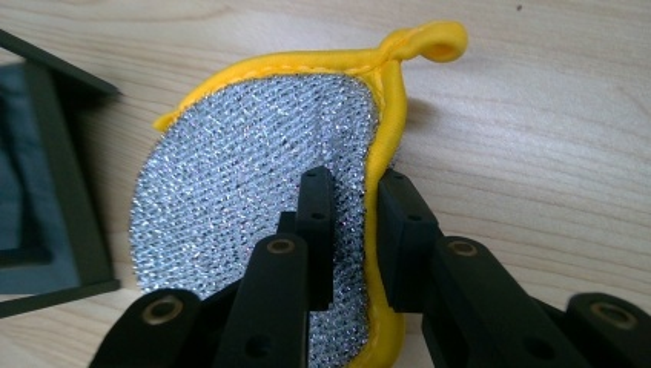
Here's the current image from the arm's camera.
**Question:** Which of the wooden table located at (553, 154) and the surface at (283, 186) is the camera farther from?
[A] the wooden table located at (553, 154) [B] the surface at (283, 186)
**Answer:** [A] the wooden table located at (553, 154)

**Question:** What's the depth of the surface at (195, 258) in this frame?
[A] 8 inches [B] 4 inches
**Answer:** [B] 4 inches

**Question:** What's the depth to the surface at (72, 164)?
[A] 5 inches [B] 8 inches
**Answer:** [A] 5 inches

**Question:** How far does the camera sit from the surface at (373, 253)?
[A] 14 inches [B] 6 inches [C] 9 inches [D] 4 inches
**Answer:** [D] 4 inches

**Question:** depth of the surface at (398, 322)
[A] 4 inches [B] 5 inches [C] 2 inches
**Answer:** [A] 4 inches

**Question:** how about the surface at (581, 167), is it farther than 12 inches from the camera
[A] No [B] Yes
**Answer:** [A] No

